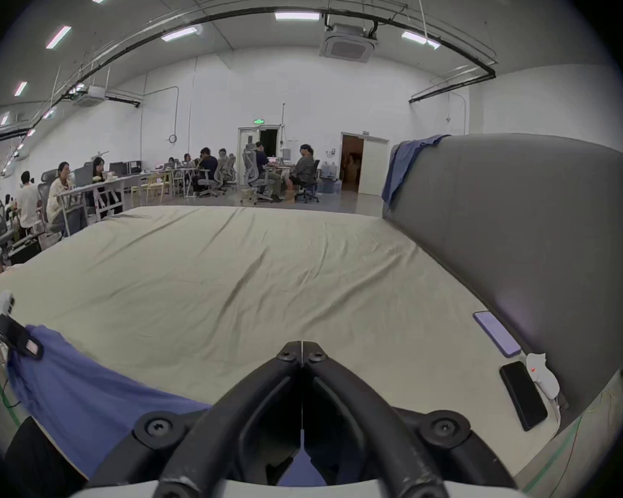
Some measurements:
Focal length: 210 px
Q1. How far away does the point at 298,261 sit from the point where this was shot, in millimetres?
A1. 655 millimetres

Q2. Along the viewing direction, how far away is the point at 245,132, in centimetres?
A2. 615.0 centimetres

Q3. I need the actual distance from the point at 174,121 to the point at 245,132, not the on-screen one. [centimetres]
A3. 300.8 centimetres

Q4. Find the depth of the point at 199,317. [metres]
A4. 0.371 metres

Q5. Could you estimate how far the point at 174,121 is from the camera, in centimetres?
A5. 563.4 centimetres

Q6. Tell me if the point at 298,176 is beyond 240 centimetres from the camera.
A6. yes

